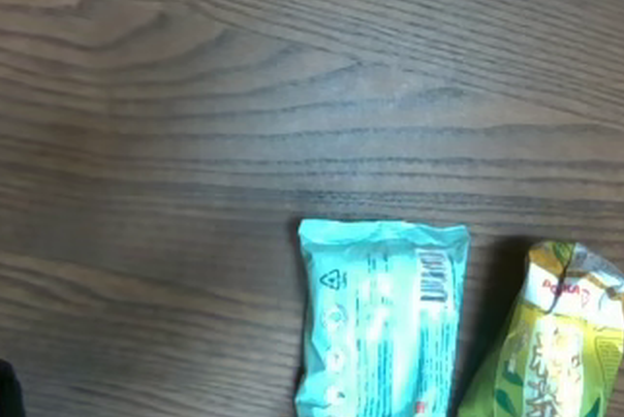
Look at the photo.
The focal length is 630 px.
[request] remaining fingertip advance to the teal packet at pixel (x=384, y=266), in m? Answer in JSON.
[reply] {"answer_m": 0.171}
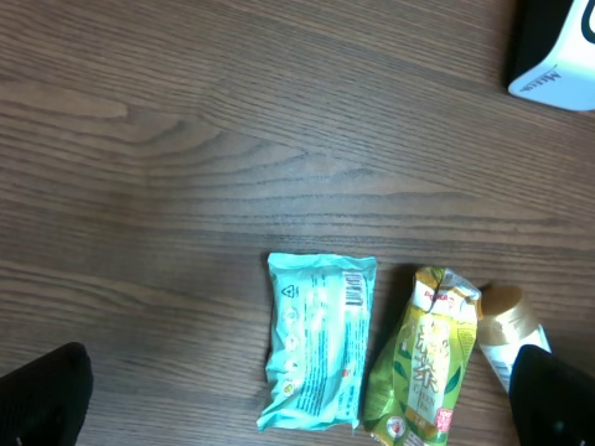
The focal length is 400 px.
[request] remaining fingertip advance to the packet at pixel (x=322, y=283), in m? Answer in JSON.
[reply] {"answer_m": 0.170}
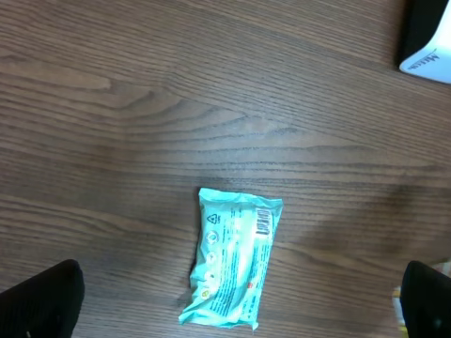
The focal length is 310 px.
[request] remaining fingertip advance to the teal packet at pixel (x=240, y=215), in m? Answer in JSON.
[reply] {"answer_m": 0.168}
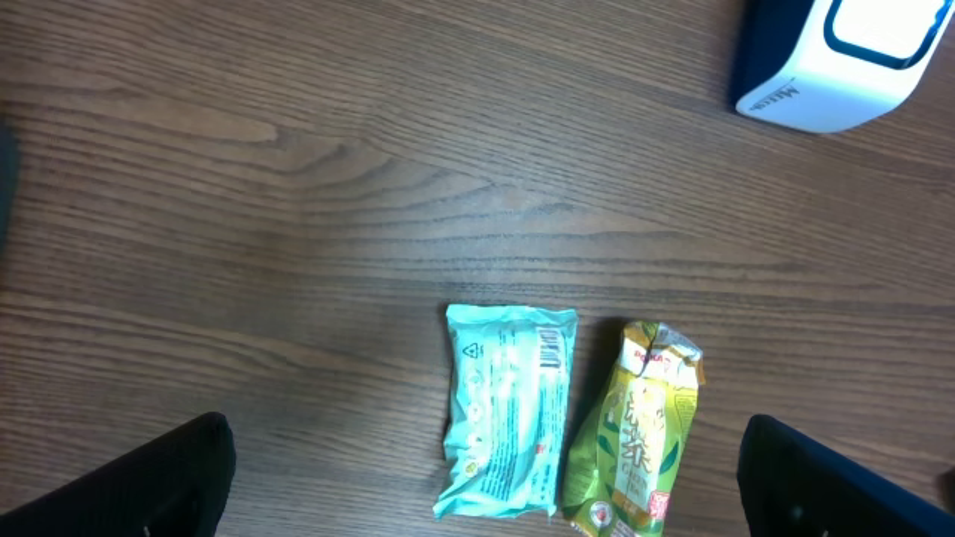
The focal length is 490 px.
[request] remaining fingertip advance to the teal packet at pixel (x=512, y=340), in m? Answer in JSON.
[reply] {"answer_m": 0.171}
